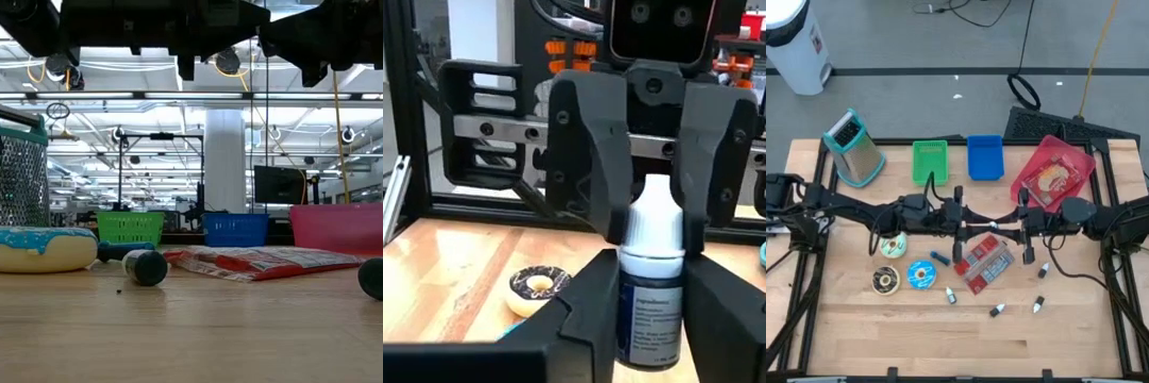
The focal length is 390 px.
> What is the direct line distance between the surface at (x=441, y=222) and the small bottle at (x=650, y=303)? In centimetres, please.
62.2
> Pick the farther one: the small bottle at (x=650, y=303) or the surface at (x=567, y=121).
surface at (x=567, y=121)
> Say whether the surface at (x=421, y=152) is located less than 100 cm from the camera that shot this. Return a boolean.
true
> I want the one farther from the camera, the surface at (x=506, y=348) or the surface at (x=625, y=134).
surface at (x=625, y=134)
